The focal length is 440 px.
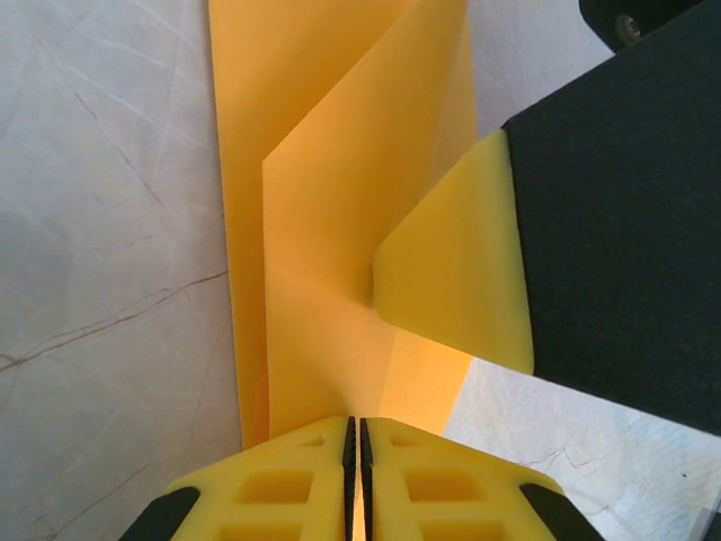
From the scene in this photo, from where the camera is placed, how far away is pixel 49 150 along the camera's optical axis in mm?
71

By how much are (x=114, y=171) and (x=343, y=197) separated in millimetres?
49

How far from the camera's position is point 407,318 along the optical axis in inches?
3.37

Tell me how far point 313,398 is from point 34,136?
0.236 feet

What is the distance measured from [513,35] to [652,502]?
27.7cm

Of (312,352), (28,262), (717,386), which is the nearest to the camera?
(717,386)

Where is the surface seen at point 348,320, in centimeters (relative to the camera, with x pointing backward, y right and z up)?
(-10.6, -0.1, -1.2)

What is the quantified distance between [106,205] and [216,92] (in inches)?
1.25

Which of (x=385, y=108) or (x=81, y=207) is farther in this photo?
(x=385, y=108)

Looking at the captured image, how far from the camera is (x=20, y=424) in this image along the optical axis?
0.07m

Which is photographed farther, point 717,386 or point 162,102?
point 162,102

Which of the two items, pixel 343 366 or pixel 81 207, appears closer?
pixel 81 207

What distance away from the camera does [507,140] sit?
0.209 feet

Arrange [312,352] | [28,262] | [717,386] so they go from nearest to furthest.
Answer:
1. [717,386]
2. [28,262]
3. [312,352]

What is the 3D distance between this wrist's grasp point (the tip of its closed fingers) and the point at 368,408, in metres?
0.02

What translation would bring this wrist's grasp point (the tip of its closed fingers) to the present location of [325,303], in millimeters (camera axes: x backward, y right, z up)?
(-9, -7, 28)

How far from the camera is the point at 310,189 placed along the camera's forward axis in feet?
0.33

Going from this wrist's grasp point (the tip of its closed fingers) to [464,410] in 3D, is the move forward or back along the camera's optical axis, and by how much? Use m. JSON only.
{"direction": "forward", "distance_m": 0.050}

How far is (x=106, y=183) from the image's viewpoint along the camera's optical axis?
0.251 feet

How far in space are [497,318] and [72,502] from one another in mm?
75

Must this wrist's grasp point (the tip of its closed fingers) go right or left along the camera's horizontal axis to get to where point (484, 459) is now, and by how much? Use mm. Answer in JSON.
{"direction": "right", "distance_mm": 20}

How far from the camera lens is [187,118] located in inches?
3.38

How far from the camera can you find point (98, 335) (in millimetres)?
76

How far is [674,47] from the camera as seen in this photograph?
51mm

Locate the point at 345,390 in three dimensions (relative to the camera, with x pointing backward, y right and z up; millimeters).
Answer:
(-105, -2, -28)

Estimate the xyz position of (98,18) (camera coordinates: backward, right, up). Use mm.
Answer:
(-76, -44, 44)

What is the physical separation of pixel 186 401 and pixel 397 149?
80 mm
